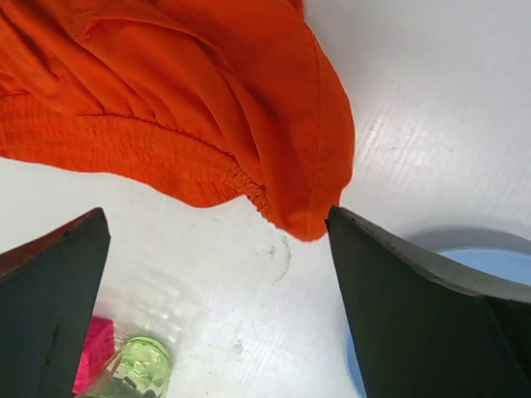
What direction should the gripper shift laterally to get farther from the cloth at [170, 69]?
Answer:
right
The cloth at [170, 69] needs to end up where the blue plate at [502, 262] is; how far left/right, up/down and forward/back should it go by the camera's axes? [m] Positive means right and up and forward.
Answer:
0.252, -0.143, 0.019
